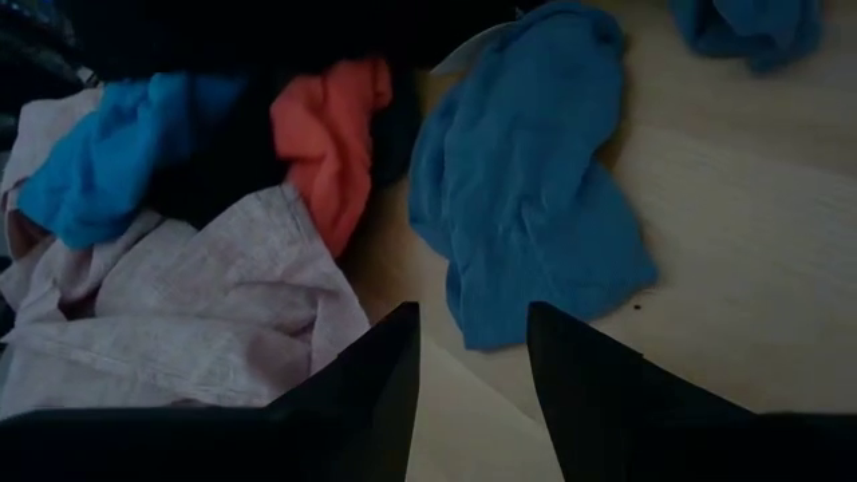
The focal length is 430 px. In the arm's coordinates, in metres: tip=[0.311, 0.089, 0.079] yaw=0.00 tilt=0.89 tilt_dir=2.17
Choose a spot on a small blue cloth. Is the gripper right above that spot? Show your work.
Small blue cloth: at (537, 213)
Where the gripper would land: (578, 346)
Offset right in the picture: about -0.003 m
Offset up in the picture: about 0.050 m
Picture right, in the arm's axes = (cos(yaw), sin(yaw)) = (cos(0.00), sin(0.00)) = (1.000, 0.000)
Picture up, in the arm's axes = (-sin(yaw), cos(yaw)) = (0.000, 1.000)
Move = offset right * picture right + offset up * picture up = -0.003 * (1.000, 0.000) + 0.050 * (0.000, 1.000) = (-0.003, 0.050) m
Target = tip + move = (0.311, 0.089) + (-0.003, 0.050) = (0.308, 0.139) m
Length of the move = sqrt((-0.003)^2 + 0.050^2) = 0.050 m
Lined up (within 0.02 m)? 0.050 >= 0.02, so no
